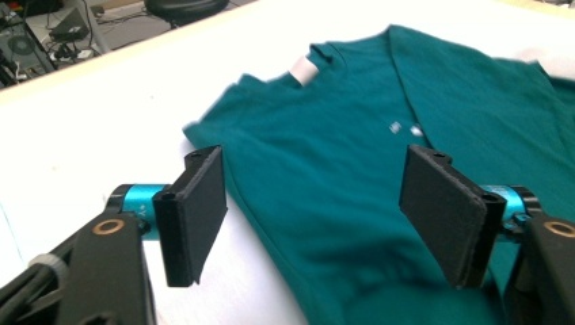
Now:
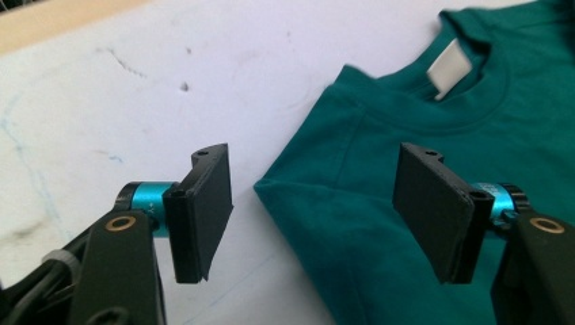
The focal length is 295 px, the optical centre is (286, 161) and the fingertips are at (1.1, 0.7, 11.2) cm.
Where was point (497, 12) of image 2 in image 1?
[349, 43]
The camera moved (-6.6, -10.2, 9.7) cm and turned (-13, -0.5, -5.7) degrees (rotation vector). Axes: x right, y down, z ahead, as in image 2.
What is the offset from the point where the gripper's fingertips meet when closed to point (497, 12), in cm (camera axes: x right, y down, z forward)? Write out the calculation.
Match in image 1: (349, 43)
Lens distortion: small
Without the rotation = (349, 43) rotated by (13, 0.5, 5.7) degrees = (376, -36)
Parallax in x = 376 − 497 = -121 px
Pixels from centre = 376 − 286 = 90 px
Depth = (focal length × move right − pixels from centre × move ahead) ÷ parallax = (295 × (-6.6) − 90 × 9.7) ÷ (-121) = (-1947 − 873) ÷ (-121) = -2820 ÷ (-121) = 23.3 cm
Right of the camera ≈ 16.9 cm
Down from the camera ≈ -11.9 cm
Offset = (right, down, depth) − fingertips = (16.9, -11.9, 23.3) − (1.1, 0.7, 11.2) = (15.8, -12.6, 12.1) cm
Would closing now pinch that exact spot? no
